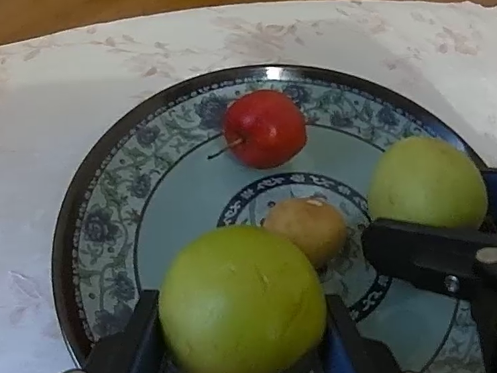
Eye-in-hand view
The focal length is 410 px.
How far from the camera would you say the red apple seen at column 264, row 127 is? approx. 14.9cm
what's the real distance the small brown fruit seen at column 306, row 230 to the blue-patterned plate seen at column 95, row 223 approx. 7.3cm
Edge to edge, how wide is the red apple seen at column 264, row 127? approx. 3.1cm
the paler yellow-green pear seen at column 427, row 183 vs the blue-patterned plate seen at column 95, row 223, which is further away the blue-patterned plate
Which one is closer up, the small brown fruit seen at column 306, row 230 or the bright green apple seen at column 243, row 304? the bright green apple
